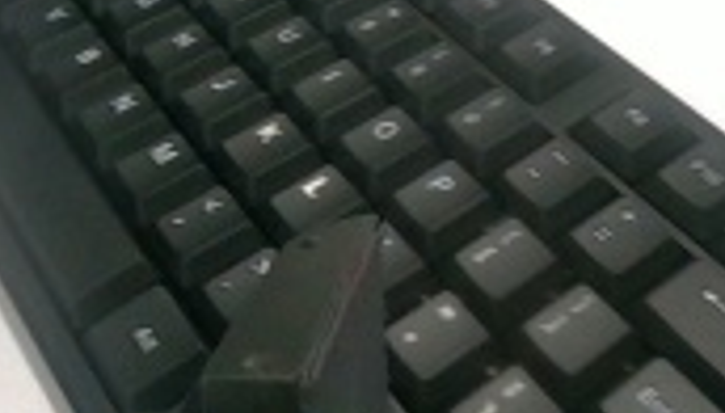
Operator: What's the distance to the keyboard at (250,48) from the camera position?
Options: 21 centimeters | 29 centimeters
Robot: 21 centimeters
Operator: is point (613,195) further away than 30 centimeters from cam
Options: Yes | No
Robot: No
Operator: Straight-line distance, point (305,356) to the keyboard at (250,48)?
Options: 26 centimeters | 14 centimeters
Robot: 14 centimeters
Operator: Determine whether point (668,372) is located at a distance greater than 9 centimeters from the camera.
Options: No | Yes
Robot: Yes
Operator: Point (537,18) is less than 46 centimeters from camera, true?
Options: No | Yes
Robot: Yes
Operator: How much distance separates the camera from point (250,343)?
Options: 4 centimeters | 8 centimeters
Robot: 8 centimeters
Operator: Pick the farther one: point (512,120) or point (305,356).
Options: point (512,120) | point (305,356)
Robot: point (512,120)
